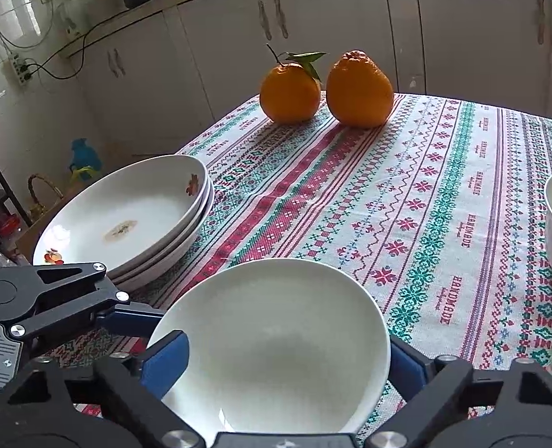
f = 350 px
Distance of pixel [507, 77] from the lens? 0.771 m
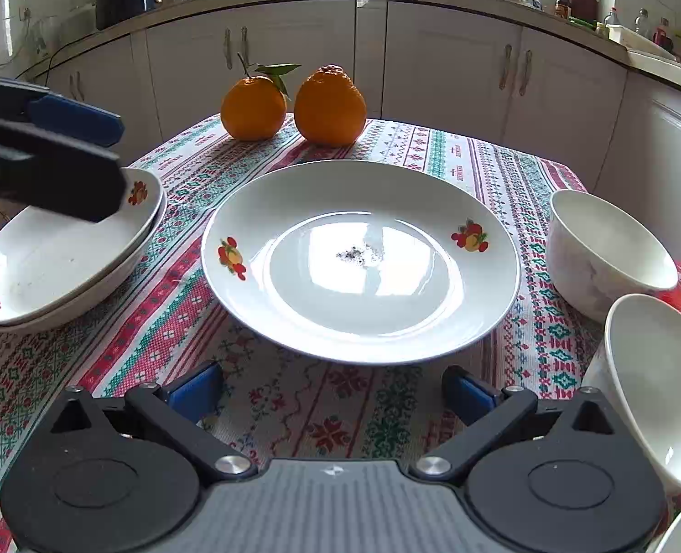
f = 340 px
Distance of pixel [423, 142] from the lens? 0.394 m
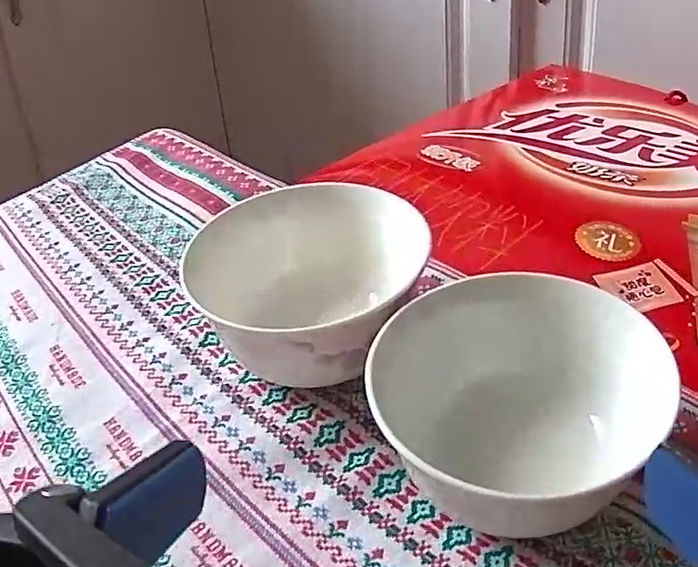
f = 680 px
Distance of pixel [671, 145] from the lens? 0.472 m
